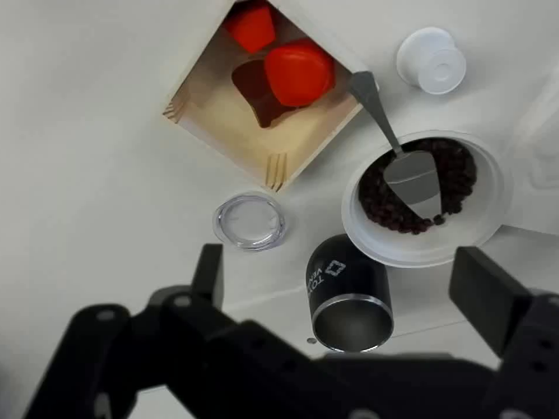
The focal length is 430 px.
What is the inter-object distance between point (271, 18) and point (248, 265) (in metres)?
0.296

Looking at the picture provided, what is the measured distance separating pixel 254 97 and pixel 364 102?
11.1 centimetres

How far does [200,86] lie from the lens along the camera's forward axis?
40.5 centimetres

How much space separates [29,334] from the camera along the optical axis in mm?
618

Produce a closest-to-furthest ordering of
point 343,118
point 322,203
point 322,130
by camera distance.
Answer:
point 343,118 < point 322,130 < point 322,203

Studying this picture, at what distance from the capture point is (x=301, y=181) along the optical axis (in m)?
0.464

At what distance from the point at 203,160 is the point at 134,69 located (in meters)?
0.110

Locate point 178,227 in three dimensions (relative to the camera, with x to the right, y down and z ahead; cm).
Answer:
(-12.0, 2.1, 49.8)

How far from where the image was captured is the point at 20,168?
45.5cm

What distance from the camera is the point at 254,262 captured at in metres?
0.529

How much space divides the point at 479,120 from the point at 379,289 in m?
0.189

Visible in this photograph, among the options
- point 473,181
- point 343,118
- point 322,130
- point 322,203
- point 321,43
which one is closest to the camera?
point 321,43

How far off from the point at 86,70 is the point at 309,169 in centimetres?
23.9

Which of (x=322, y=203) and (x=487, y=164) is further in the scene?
(x=322, y=203)

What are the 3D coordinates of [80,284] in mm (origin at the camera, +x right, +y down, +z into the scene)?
(-265, 100, 555)

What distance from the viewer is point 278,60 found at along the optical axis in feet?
1.119

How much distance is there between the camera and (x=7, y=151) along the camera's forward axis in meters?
0.442

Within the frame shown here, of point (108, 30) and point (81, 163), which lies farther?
point (81, 163)

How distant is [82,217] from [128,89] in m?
0.175

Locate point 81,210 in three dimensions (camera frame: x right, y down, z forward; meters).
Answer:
(-0.231, 0.001, 0.486)

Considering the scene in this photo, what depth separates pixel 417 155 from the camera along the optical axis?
399 millimetres

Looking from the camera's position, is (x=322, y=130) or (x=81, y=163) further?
(x=81, y=163)

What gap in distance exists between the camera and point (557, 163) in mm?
440
